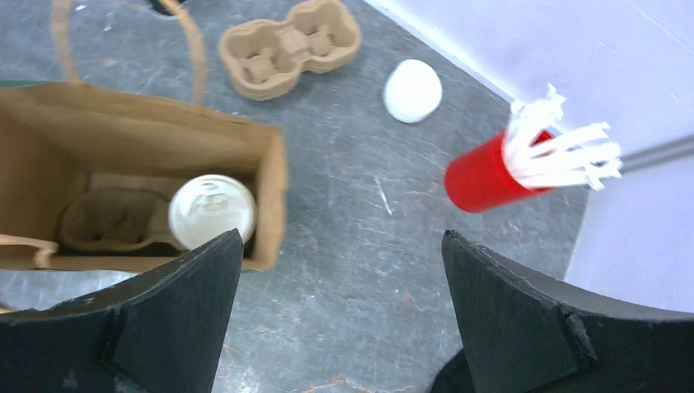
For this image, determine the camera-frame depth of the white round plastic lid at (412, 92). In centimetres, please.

I'd estimate 57.9 cm.

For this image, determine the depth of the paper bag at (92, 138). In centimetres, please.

I'd estimate 32.8 cm.

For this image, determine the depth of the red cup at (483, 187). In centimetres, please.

I'd estimate 53.5 cm.

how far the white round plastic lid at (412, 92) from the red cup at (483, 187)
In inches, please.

Straight line: 7.5 in.

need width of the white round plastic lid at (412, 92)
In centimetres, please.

Roughly 9.1 cm.

